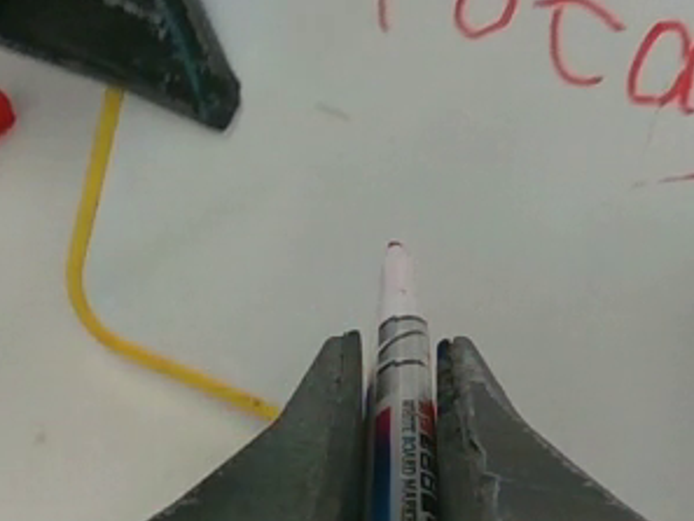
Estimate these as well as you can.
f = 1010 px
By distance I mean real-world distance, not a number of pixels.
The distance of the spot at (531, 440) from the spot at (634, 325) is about twenty-one centimetres.
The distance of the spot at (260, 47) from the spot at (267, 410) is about twelve centimetres.
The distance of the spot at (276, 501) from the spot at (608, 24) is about twenty-two centimetres.
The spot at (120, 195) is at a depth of thirty-four centimetres.
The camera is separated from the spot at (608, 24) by twenty-eight centimetres.
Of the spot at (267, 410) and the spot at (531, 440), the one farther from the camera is the spot at (267, 410).
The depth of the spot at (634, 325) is thirty centimetres.
